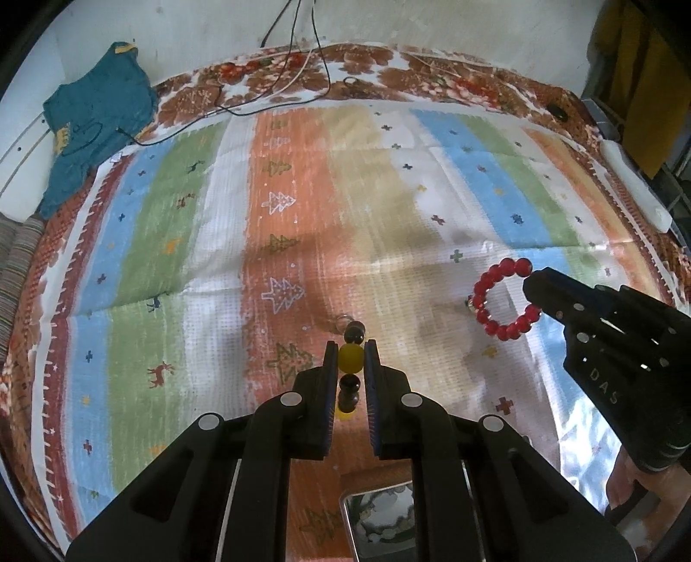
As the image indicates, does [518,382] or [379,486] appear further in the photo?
[518,382]

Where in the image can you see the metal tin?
[380, 519]

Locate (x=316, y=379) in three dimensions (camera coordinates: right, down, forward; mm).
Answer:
(-12, 34, 90)

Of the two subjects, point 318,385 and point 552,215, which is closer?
point 318,385

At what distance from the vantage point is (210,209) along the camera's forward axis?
0.996 feet

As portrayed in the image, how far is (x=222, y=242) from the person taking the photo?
28.1 cm

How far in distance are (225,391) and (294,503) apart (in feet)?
0.376

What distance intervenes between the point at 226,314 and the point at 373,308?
0.144m

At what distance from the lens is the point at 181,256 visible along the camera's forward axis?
0.267 m

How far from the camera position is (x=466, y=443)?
61mm

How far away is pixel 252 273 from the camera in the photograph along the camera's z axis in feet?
0.849

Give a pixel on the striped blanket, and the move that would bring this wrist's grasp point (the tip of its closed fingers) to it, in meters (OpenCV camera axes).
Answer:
[389,208], offset (0.048, -0.129, 0.185)

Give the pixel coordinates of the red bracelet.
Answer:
(503,298)

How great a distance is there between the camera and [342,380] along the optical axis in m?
0.116

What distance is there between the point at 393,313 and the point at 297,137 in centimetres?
32.7

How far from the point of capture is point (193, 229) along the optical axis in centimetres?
28.7

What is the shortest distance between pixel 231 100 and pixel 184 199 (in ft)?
1.138

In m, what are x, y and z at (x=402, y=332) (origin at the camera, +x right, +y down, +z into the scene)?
(0.049, 0.045, 0.245)

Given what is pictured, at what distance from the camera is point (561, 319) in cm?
11.2

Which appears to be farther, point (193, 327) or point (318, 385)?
point (193, 327)
